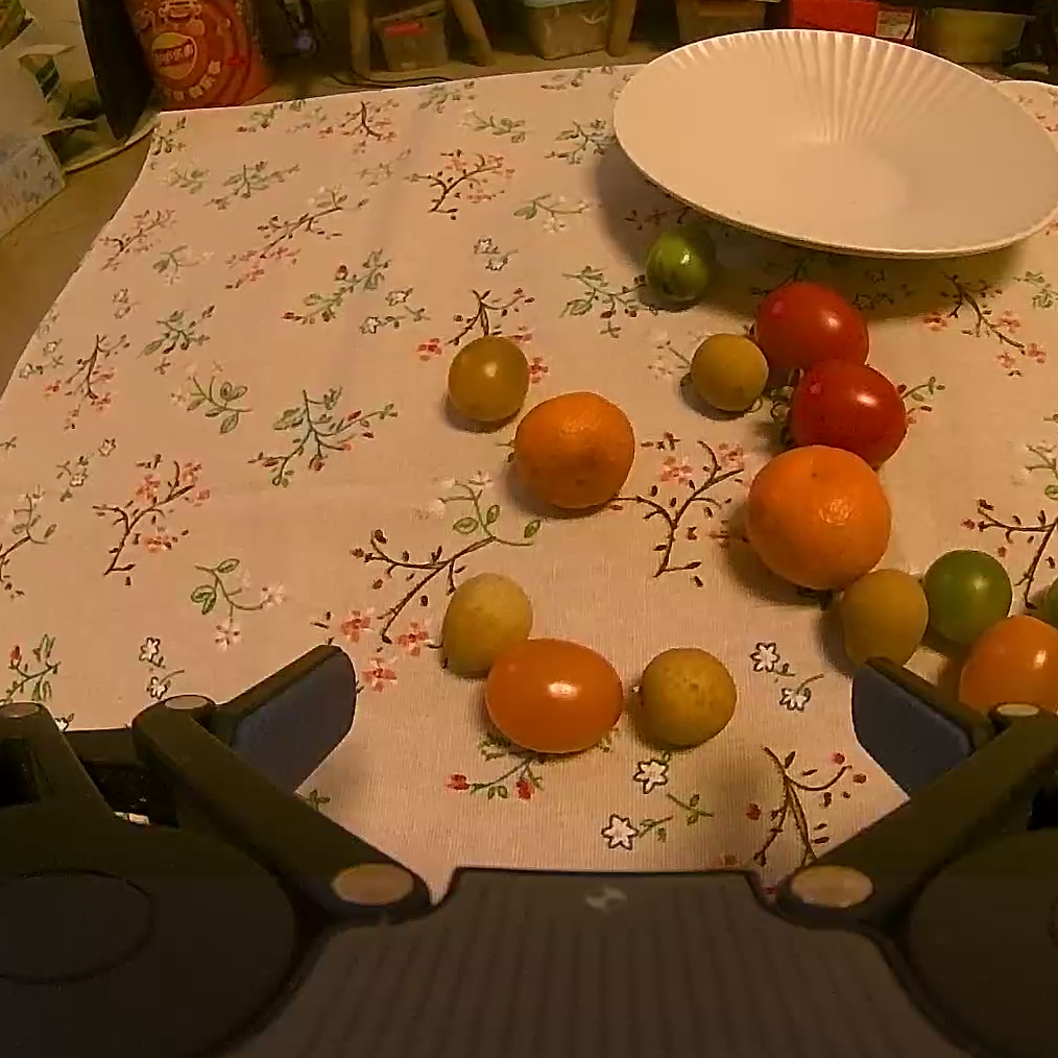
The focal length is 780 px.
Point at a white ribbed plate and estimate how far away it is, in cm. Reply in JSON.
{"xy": [826, 140], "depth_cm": 36.0}
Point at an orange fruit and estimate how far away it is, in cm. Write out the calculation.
Position in the image: (815, 522)
Endpoints: (747, 509), (890, 525)
Size in the image = √((890 − 747)² + (525 − 509)²) = 144 px
Real size ≈ 4.1 cm
Depth = focal length × real size / size in the image = 780 × 4.1 / 144 = 22.2 cm
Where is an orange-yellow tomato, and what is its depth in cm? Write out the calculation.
Position in the image: (554, 696)
Endpoints: (485, 696), (623, 696)
Size in the image = 623 − 485 = 138 px
Real size ≈ 3.6 cm
Depth = focal length × real size / size in the image = 780 × 3.6 / 138 = 20.3 cm
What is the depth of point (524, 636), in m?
0.213
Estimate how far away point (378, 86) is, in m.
1.174
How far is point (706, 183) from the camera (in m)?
0.321
